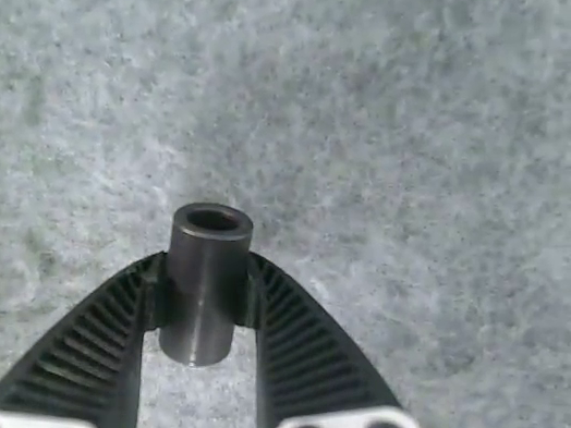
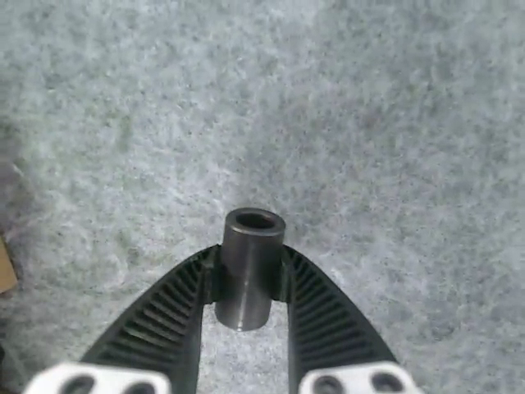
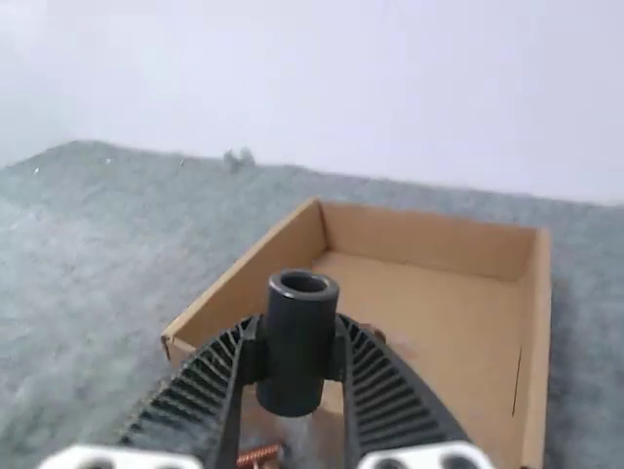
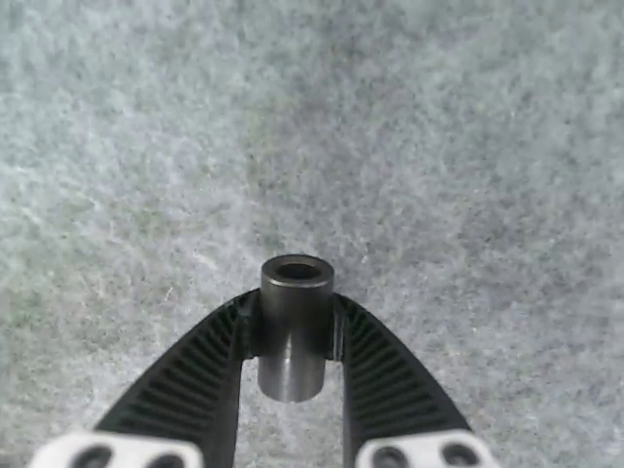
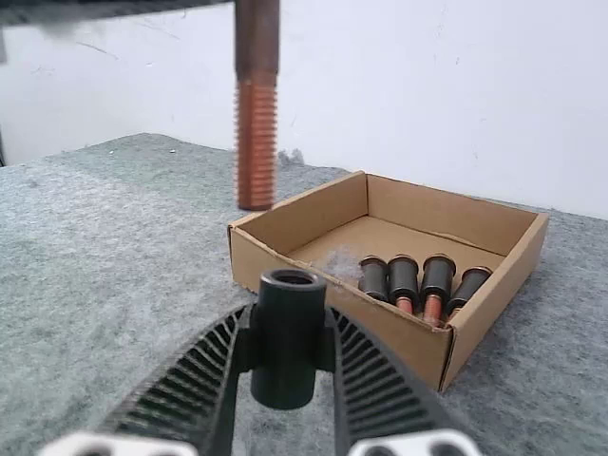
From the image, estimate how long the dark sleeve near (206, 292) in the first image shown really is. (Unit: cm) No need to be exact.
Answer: 4
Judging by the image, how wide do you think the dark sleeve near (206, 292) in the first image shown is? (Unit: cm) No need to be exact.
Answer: 2
